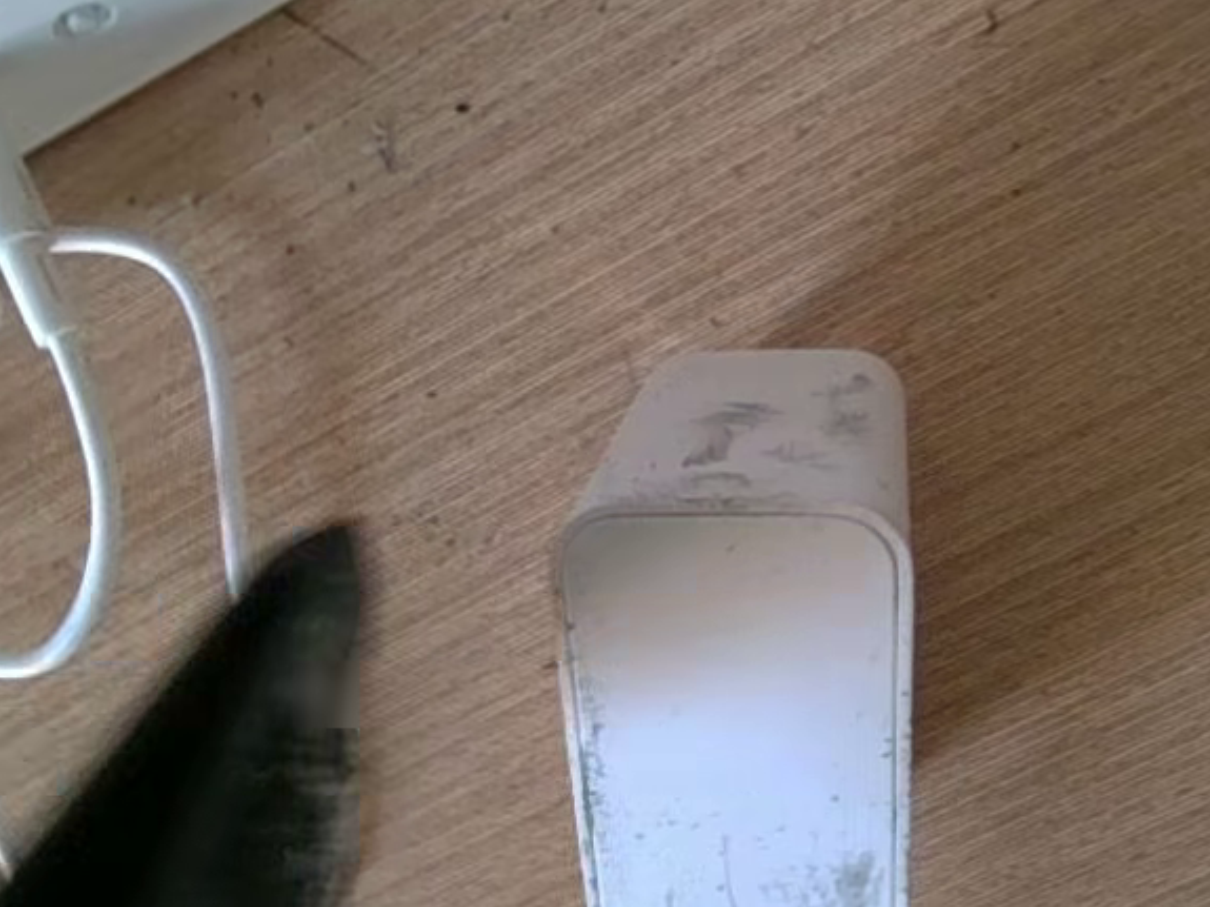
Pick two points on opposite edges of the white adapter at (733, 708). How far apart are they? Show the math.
Physical size: about 2.9 cm
Edges: (567, 708), (910, 708)
Size in pixels = 910 - 567 = 343 px
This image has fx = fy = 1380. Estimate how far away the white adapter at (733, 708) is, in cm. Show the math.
Distance from the camera = focal length * physical size / size in pixels = 1380 * 2.9 / 343 = 11.7 cm
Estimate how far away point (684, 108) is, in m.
0.163
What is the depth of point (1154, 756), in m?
0.170
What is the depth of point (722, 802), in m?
0.121
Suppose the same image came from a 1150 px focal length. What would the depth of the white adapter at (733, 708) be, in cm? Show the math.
Distance from the camera = focal length * physical size / size in pixels = 1150 * 2.9 / 343 = 9.7 cm
